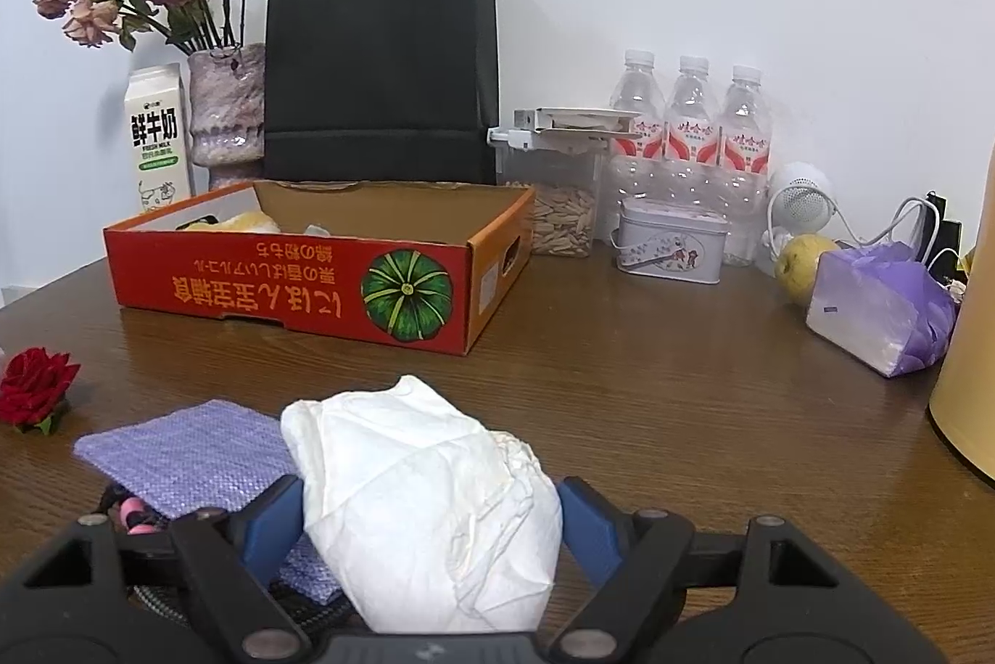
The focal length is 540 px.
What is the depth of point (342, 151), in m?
0.55
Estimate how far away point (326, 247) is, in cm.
32.5
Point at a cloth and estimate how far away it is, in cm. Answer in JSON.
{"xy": [432, 514], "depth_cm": 12.4}
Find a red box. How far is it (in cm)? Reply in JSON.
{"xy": [416, 265], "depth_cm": 31.2}
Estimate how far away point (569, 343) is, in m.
0.35
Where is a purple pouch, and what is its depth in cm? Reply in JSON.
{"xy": [875, 302], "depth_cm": 30.0}
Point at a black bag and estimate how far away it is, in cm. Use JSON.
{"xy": [380, 49], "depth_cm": 48.7}
